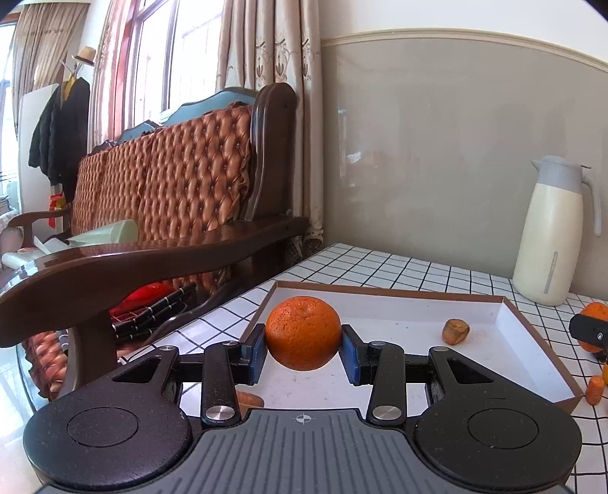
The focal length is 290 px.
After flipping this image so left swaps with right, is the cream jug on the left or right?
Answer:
Left.
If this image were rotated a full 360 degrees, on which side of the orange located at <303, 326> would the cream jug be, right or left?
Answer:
Right.
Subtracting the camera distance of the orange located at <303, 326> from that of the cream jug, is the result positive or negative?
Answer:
Positive.
